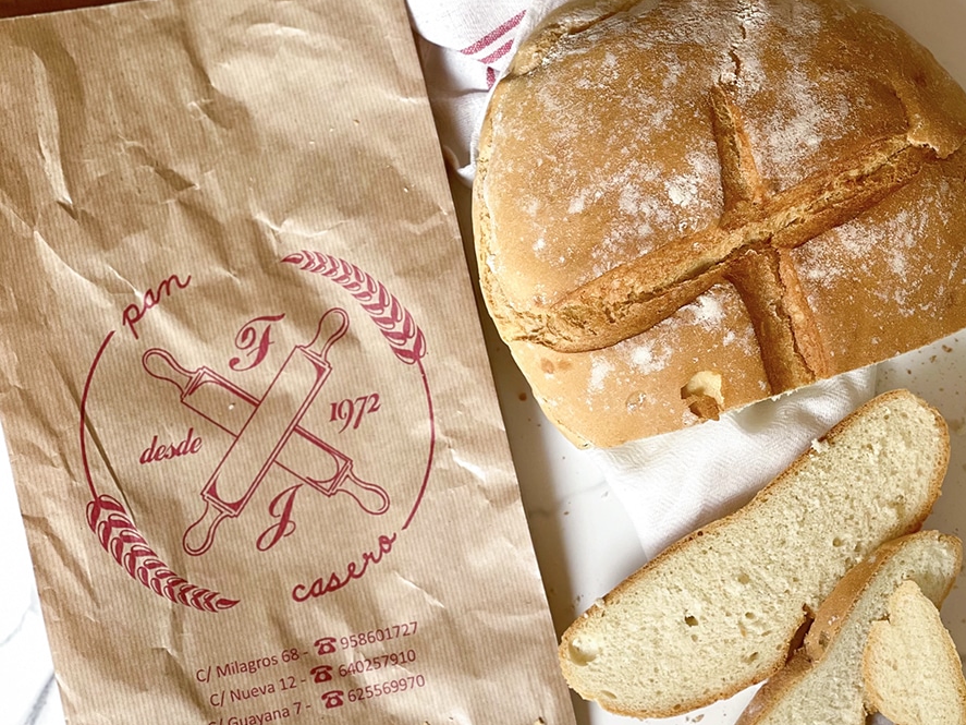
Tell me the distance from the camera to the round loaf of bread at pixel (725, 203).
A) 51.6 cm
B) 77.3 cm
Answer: A) 51.6 cm
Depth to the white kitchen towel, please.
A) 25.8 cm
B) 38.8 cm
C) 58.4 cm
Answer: C) 58.4 cm
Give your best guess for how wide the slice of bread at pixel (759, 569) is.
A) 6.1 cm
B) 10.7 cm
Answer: A) 6.1 cm
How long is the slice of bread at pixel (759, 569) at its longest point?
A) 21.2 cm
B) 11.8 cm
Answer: A) 21.2 cm
